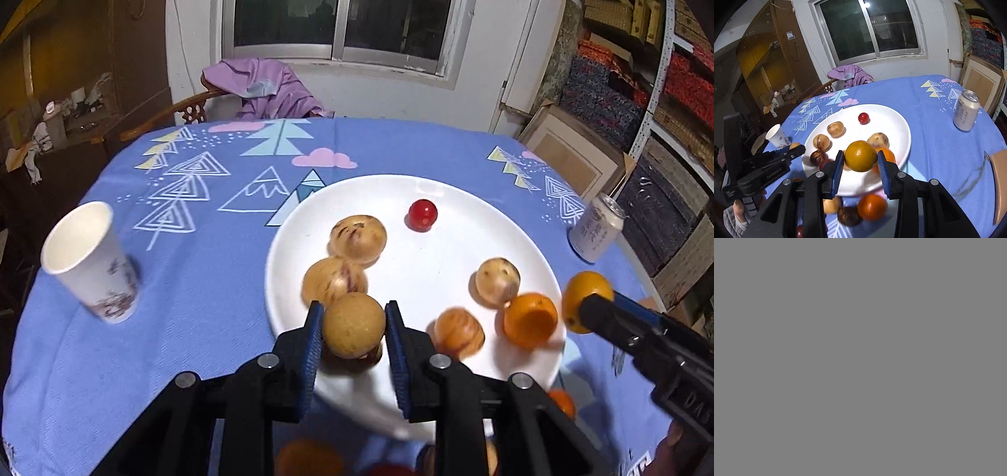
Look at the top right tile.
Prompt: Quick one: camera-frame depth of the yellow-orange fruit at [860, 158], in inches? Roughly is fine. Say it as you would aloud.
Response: Four inches.

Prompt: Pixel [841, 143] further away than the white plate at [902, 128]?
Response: Yes.

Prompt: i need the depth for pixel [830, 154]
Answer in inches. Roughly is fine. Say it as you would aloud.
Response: Ten inches.

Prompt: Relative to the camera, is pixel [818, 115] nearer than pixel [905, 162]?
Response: No.

